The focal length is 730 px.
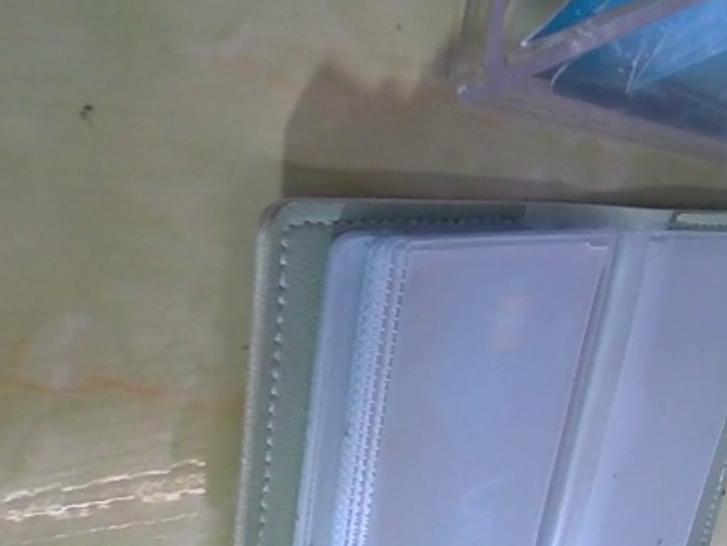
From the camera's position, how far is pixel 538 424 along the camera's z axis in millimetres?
147

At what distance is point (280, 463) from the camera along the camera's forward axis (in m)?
0.120

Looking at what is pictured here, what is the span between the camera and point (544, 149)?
146mm

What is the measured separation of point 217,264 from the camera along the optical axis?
0.112 metres

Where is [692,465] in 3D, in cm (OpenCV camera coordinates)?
(8.9, 5.2, 19.8)

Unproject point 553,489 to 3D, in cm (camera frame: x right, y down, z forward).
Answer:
(4.1, 4.7, 15.7)

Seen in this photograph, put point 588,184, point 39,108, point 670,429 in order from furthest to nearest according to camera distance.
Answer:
point 670,429
point 588,184
point 39,108

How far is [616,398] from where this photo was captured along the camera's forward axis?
6.58 inches

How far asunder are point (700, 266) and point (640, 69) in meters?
0.062

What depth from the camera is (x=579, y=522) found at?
0.172 metres

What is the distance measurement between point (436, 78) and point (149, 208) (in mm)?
54

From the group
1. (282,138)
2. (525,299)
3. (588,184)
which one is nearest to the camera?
(282,138)

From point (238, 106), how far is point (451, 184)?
4.4 cm

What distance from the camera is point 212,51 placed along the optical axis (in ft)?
0.340

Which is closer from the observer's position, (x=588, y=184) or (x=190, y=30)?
(x=190, y=30)

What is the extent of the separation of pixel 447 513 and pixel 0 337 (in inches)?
3.41

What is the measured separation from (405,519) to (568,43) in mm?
85

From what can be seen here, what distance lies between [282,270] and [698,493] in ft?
0.505

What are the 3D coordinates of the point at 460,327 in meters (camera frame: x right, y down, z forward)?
(0.017, 0.010, 0.127)

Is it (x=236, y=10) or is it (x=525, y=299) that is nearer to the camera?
(x=236, y=10)

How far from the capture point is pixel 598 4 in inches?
4.55

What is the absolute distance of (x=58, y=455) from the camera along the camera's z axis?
10.4 cm
